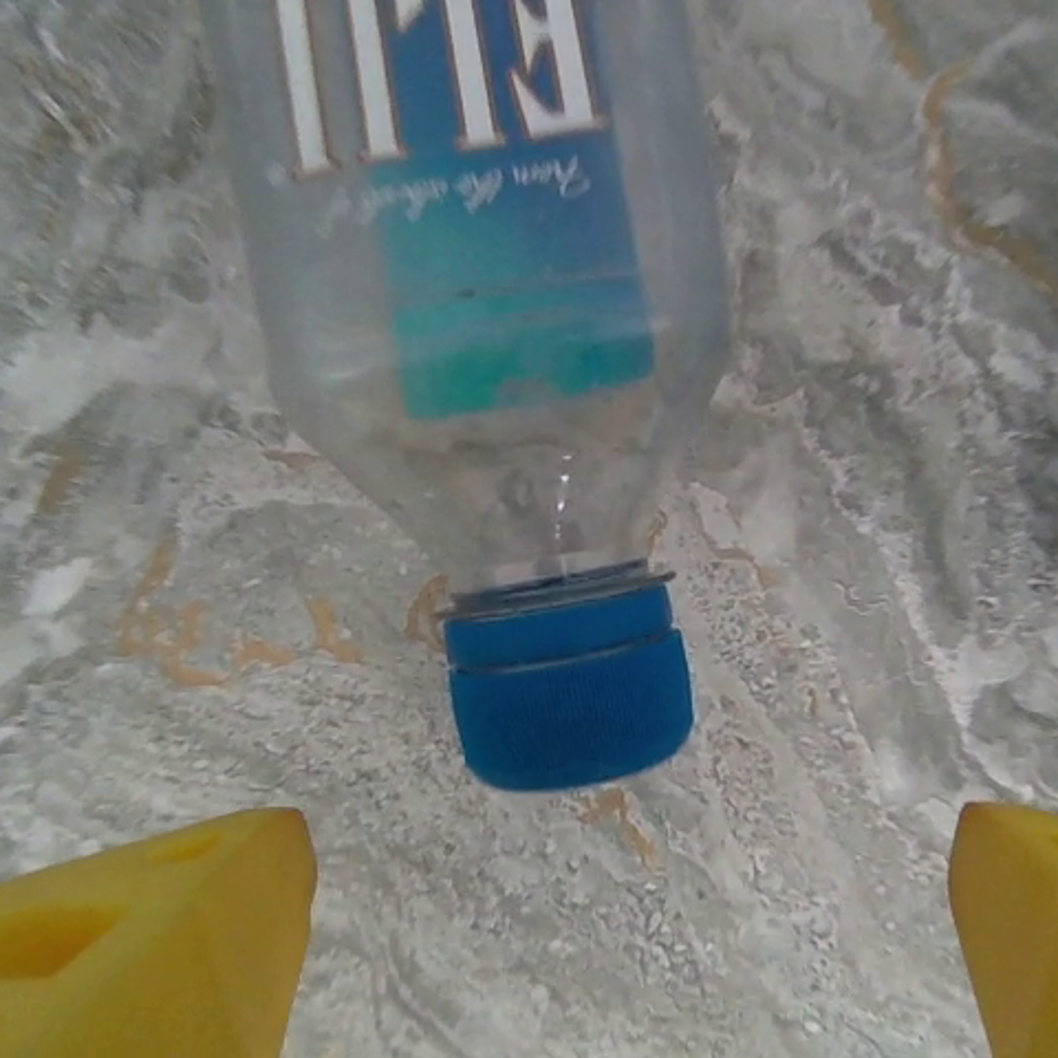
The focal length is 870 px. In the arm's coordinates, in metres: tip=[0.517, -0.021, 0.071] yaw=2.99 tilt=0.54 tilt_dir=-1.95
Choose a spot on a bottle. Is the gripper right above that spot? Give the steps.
Bottle: pixel (477, 186)
Where the gripper would land: (590, 766)
Gap right in the image ~ -0.017 m
Gap up in the image ~ 0.071 m
Image right, in the arm's axes = (cos(yaw), sin(yaw)) = (cos(2.99), sin(2.99)) = (-0.989, 0.151)
Image up, in the arm's axes = (-sin(yaw), cos(yaw)) = (-0.151, -0.989)
Move = gap right * image right + gap up * image up = -0.017 * (-0.989, 0.151) + 0.071 * (-0.151, -0.989) = (0.006, -0.073) m
Target = tip + move = (0.517, -0.021) + (0.006, -0.073) = (0.523, -0.094) m
Distance to move = sqrt(0.006**2 + (-0.073)**2) = 0.073 m
Lined up (within 0.02 m)? 0.073 >= 0.02, so no
